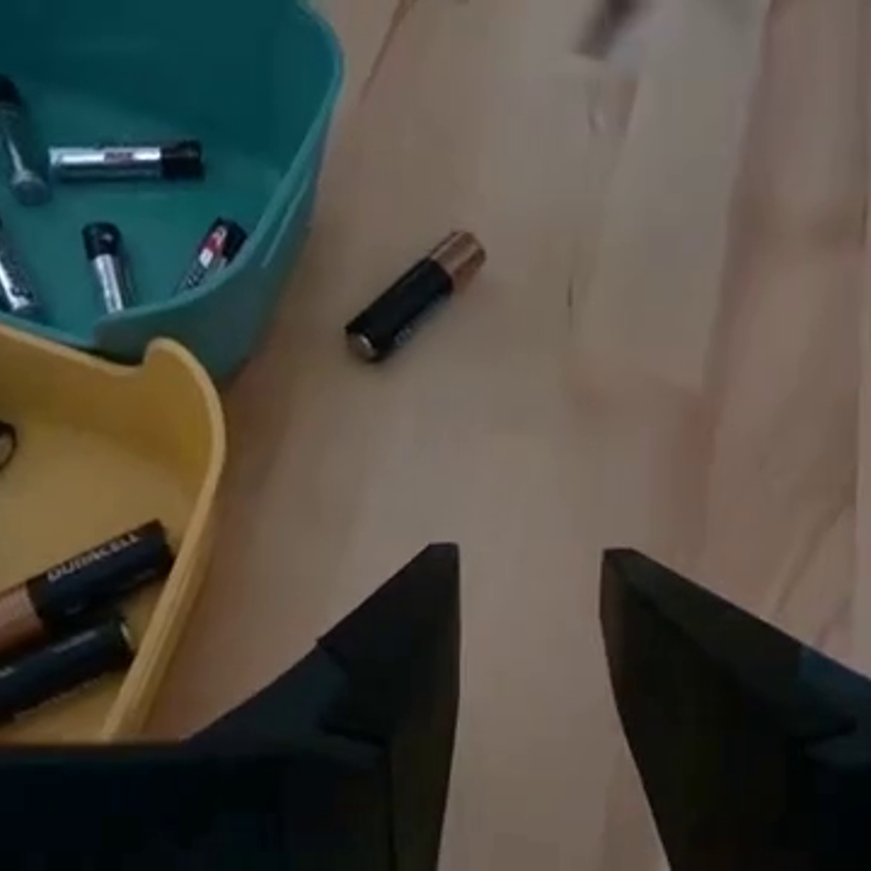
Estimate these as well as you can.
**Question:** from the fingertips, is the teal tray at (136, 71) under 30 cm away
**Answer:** Yes

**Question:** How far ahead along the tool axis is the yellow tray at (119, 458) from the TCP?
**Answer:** 9.0 cm

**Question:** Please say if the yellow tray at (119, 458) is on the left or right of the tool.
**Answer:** Left

